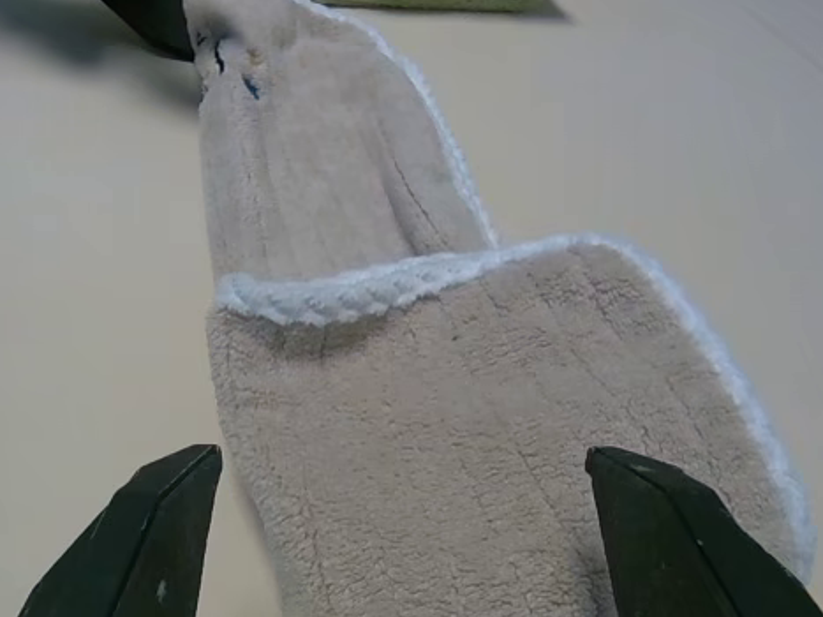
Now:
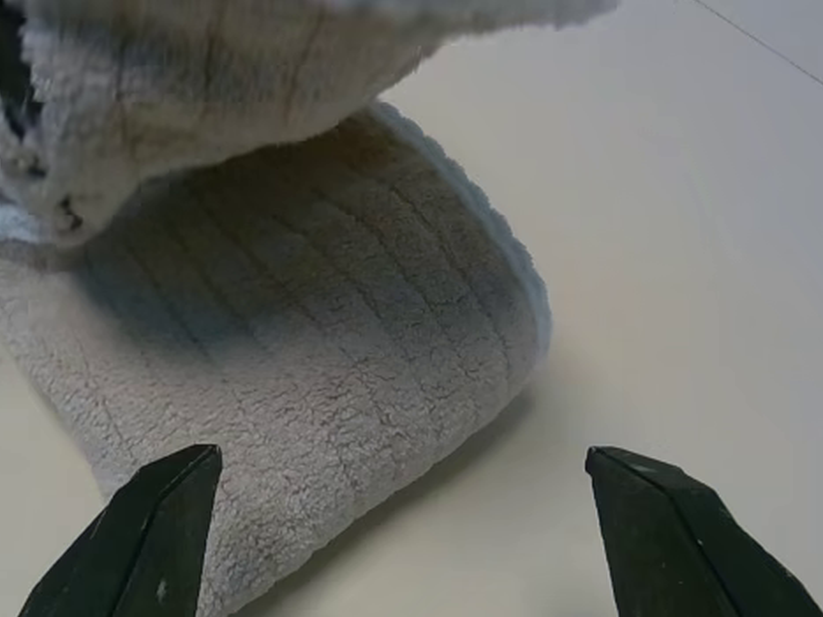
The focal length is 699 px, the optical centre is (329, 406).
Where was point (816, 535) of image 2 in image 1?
out of view
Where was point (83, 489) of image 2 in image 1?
[264, 611]
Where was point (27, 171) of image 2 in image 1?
moved
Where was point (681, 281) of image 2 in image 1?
out of view
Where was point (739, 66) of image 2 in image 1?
out of view
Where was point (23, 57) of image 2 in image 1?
moved
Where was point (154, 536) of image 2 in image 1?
on the gripper
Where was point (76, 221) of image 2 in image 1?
moved
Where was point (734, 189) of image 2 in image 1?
out of view
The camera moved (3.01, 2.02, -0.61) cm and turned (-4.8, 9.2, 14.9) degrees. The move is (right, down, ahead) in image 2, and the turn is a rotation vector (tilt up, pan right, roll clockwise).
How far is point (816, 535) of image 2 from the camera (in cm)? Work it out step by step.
Same point in image 1: out of view, so can't triangulate
Depth ≈ 20.0 cm
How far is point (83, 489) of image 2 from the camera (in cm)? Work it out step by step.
Same point in image 1: (264, 611)
Lens distortion: small
With the camera's turn undone = (264, 611) rotated by (4.8, -9.2, -14.9) degrees = (200, 577)
Disparity in x = 200 - 83 = 117 px
Pixels from centre = 200 - 329 = -129 px
Depth = (focal length · move right - pixels from centre · move ahead) / disparity = (699 · 3.01 - (-129) · (-0.61)) / 117 = (2103.99 - 78.69) / 117 = 2025.3 / 117 = 17.3 cm
